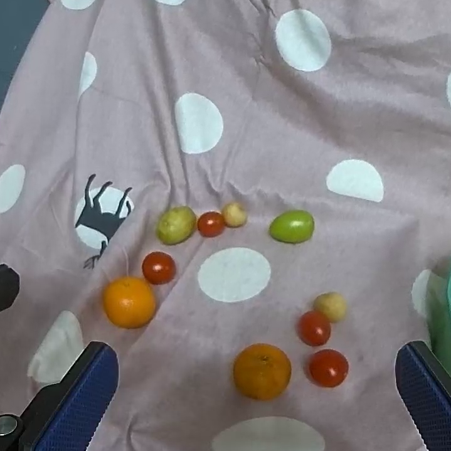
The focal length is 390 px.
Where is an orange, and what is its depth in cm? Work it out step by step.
Pixel: (262, 370)
Opposite edges: (232, 369), (291, 374)
Apparent span = √((291 − 232)² + (374 − 369)²) = 59 px
True span ≈ 4.1 cm
Depth = focal length × true span / apparent span = 390 × 4.1 / 59 = 27.1 cm
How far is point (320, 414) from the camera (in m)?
0.248
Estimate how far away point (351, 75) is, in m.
0.393
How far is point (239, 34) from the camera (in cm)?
40.6
